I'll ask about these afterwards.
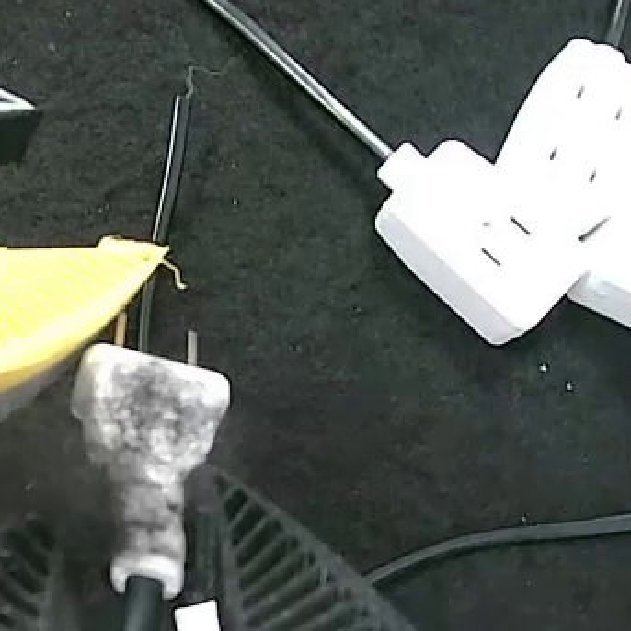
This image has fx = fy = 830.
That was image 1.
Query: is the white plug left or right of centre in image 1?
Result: Right.
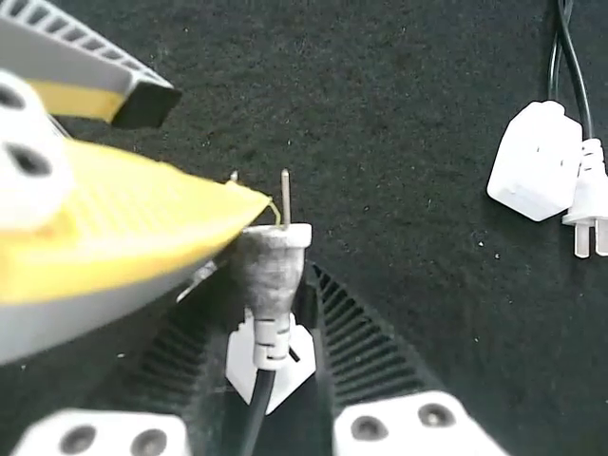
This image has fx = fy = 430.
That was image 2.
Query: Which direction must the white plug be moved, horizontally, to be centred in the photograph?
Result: Left.
